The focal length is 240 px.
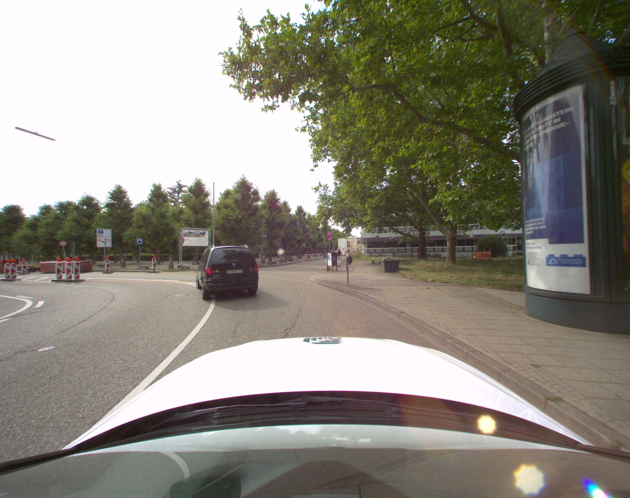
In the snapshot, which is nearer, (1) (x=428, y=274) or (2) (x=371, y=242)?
(1) (x=428, y=274)

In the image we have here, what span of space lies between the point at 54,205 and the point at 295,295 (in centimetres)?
5057

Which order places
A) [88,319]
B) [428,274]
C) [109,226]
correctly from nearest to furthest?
[88,319], [428,274], [109,226]

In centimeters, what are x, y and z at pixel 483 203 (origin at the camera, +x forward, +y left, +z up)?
(607, -423, 113)

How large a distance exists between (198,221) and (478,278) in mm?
27315

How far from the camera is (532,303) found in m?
4.48

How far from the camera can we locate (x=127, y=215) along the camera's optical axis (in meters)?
33.6

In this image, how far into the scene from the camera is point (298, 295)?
7.88m

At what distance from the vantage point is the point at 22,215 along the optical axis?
46683 mm

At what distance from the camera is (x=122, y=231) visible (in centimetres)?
3222

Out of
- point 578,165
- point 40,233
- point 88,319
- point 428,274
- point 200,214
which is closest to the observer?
point 578,165

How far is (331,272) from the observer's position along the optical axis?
613 inches

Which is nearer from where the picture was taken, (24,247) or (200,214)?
(200,214)

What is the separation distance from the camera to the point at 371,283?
30.0 ft

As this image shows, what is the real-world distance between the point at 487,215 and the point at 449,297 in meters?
2.28

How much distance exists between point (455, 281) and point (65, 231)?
1840 inches

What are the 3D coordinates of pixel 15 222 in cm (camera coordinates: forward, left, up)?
(4632, 5972, 486)

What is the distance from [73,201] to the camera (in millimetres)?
38775

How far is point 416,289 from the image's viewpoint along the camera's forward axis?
25.1 ft

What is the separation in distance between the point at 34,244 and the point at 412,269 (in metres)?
60.0

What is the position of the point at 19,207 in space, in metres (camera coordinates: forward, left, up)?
(46.99, 59.85, 7.91)

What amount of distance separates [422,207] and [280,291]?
19633 mm

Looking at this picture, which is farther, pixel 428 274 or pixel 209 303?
pixel 428 274
